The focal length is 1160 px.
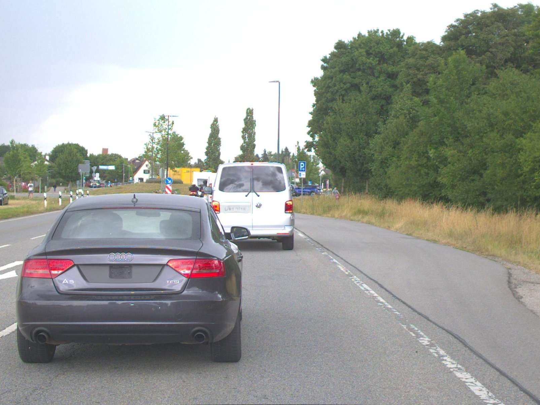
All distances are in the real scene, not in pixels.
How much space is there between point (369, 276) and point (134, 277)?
1040cm

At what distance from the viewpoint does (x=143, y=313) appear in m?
8.48

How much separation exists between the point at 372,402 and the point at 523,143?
118 ft

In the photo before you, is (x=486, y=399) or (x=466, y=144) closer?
(x=486, y=399)

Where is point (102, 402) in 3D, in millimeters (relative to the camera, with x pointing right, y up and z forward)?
(-1157, -1375, 7995)

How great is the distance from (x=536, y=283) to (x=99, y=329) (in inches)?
518

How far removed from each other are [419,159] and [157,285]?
153ft

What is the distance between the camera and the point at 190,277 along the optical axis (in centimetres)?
860

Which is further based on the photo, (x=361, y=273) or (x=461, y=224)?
(x=461, y=224)

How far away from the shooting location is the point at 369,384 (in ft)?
28.8

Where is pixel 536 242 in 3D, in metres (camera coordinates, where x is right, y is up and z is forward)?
(6.35, -0.95, 27.54)

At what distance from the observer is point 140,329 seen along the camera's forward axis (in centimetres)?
857

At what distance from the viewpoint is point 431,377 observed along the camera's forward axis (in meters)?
9.16

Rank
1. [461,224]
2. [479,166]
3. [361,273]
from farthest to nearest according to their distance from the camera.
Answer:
1. [479,166]
2. [461,224]
3. [361,273]

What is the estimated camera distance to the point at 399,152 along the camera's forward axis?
64.0m

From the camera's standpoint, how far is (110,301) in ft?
28.1

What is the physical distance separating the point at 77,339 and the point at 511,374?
3.46 m

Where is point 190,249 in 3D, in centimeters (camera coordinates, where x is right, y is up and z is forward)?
(-60, -35, 874)

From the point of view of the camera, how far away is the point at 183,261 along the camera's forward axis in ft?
28.5

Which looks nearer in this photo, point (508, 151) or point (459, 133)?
point (508, 151)

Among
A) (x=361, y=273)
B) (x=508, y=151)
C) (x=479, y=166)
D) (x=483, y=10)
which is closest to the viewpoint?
(x=361, y=273)

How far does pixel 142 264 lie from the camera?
8577mm

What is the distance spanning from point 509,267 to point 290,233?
4878mm
